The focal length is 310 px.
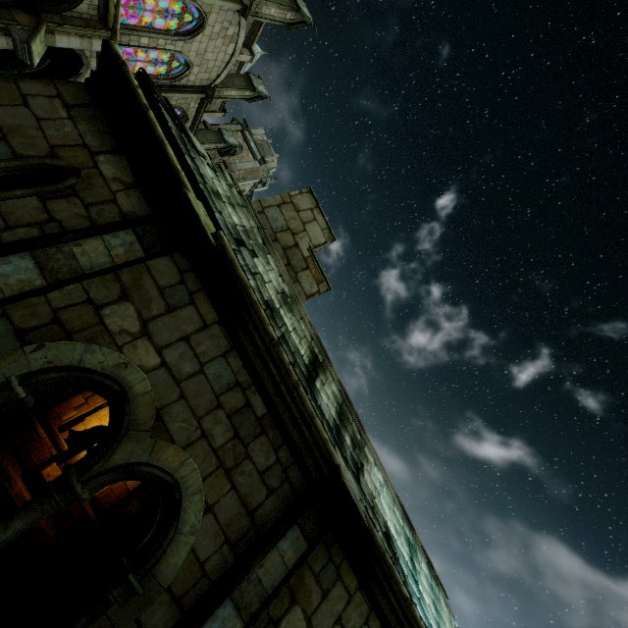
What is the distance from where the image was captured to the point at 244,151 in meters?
33.1

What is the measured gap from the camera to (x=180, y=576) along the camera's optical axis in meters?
2.94

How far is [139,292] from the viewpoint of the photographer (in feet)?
10.6

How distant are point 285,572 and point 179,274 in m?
3.43

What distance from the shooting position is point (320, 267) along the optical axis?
22.3ft

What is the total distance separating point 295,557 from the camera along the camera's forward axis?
136 inches

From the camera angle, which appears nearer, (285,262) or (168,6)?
(285,262)

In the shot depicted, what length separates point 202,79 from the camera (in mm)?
20234

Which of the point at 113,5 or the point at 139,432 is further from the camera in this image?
the point at 113,5

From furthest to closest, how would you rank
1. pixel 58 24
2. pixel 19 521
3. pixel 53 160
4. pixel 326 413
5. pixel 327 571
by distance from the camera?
pixel 58 24 > pixel 326 413 > pixel 327 571 > pixel 53 160 > pixel 19 521

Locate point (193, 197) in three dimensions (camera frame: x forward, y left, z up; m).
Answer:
(3.66, 1.40, 1.36)

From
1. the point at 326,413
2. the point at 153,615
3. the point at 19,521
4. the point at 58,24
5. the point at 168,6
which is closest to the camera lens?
the point at 19,521

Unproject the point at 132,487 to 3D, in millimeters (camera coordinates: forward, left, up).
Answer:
(12531, 7225, -6912)

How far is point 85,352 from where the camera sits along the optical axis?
2.88 metres

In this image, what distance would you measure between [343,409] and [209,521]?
3.08 m

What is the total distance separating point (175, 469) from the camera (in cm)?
309

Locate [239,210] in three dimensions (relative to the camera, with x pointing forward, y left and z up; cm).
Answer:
(527, 124, 174)

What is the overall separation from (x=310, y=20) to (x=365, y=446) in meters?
24.4

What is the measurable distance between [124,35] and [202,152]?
17192 mm

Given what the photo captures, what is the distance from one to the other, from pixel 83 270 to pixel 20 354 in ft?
2.94

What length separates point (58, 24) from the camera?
1062 cm

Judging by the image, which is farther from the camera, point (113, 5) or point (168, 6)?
point (168, 6)

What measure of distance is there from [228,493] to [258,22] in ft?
96.0
